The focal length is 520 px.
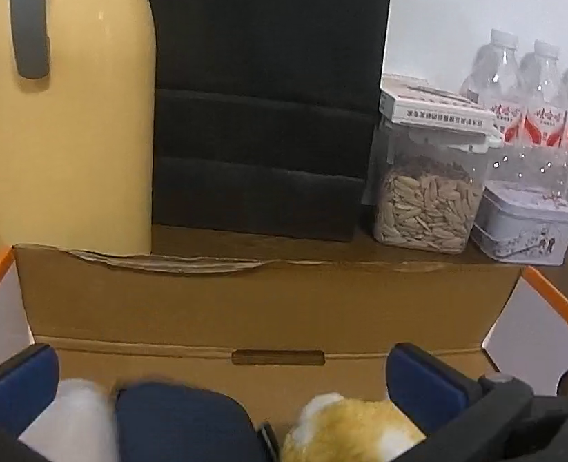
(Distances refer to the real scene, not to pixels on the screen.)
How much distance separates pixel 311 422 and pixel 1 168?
258 mm

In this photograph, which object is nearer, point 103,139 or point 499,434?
point 499,434

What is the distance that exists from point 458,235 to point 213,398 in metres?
0.334

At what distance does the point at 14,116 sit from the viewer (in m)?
0.291

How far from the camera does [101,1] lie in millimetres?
290

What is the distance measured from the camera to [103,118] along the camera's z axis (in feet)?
1.039

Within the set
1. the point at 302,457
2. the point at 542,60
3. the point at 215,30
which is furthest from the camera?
the point at 542,60

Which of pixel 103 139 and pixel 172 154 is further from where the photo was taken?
pixel 172 154

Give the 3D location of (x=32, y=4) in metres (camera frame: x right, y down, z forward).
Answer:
(-0.135, -0.125, 0.238)

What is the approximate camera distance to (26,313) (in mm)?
276

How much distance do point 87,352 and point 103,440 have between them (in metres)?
0.118

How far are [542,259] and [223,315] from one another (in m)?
0.372

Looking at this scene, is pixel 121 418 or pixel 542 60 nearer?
pixel 121 418

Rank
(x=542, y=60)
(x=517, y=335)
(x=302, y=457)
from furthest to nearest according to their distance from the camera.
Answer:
(x=542, y=60) → (x=517, y=335) → (x=302, y=457)

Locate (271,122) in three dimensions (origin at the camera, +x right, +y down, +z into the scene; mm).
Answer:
(-10, -96, 451)

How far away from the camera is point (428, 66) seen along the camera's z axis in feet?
1.809

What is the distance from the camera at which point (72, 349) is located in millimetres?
288

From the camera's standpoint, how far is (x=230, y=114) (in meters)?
0.448

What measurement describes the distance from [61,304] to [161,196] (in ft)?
0.683

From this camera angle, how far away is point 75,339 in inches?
11.39

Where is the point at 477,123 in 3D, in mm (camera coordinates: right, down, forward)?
(170, -91, 420)

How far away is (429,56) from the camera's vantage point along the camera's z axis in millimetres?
547

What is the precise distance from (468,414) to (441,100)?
387 mm
